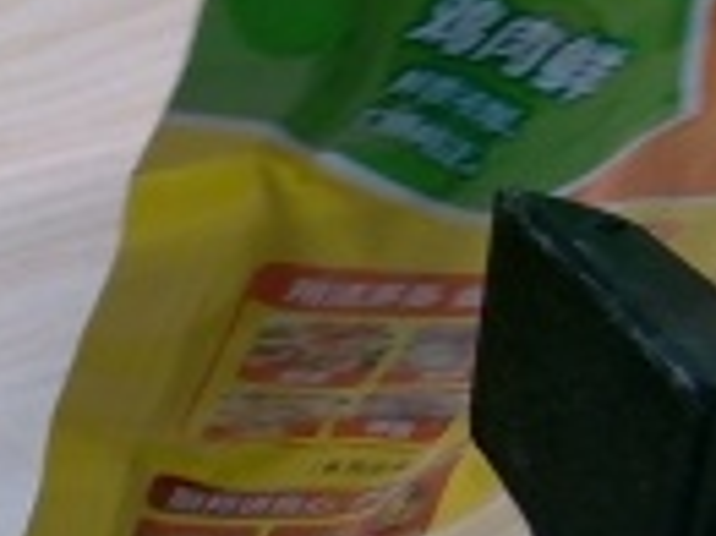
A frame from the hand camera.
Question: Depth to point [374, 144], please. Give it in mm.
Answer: It's 104 mm away.

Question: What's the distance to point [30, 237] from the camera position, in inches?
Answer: It's about 9.0 in away.

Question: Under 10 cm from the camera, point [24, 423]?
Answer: no

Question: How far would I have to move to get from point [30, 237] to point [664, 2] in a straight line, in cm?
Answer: My estimate is 15.4 cm.

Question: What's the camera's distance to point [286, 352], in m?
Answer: 0.126 m, roughly.

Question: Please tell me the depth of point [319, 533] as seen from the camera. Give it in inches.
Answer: Maybe 6.5 in.

